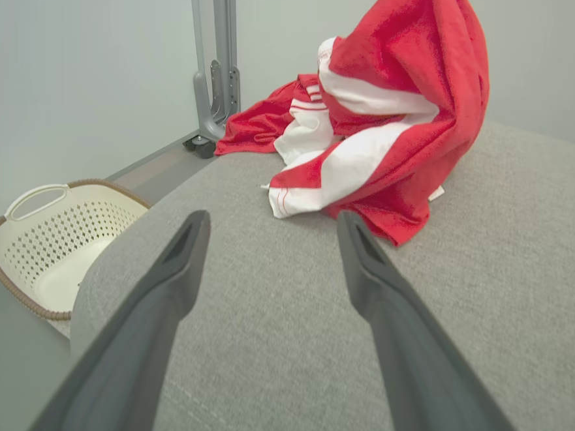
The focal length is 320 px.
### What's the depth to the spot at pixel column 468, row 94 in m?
0.20 m

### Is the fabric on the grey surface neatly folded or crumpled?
Crumpled

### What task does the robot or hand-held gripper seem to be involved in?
It seems to be handling laundry, perhaps folding it or putting it in a basket.

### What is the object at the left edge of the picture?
It is a cream-white basket with holes in its sides and a brownish rim.

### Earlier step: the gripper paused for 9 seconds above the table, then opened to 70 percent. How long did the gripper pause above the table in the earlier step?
9 seconds

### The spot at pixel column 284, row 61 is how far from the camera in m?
0.80 m

